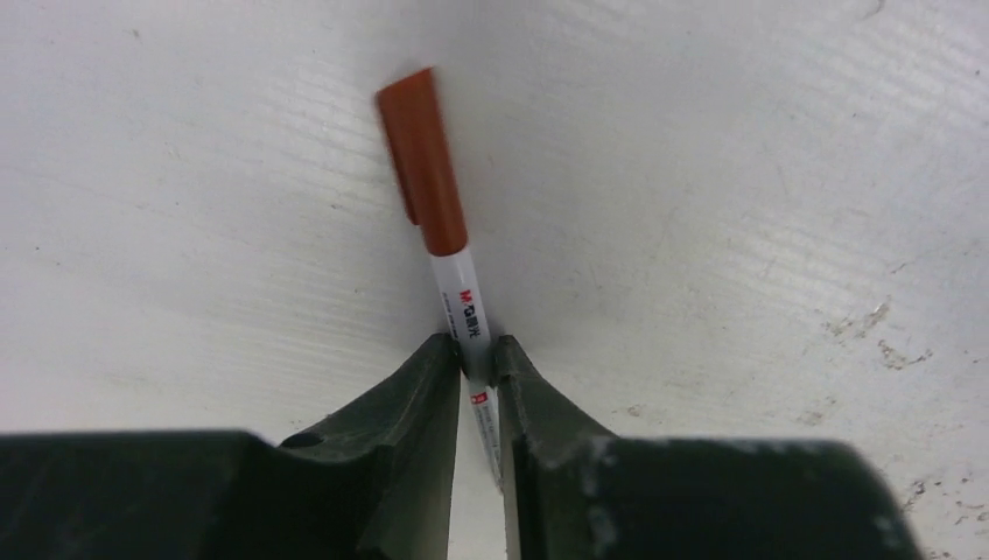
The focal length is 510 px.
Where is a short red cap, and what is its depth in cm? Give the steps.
Position in the image: (406, 99)
Edge pixels: (402, 80), (440, 255)
Apparent size = √((440 − 402)² + (255 − 80)²) = 179 px
Actual size ≈ 4.1 cm
Depth = focal length × actual size / apparent size = 510 × 4.1 / 179 = 11.7 cm
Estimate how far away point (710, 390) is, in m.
0.163
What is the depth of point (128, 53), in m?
0.106
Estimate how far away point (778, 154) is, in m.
0.120
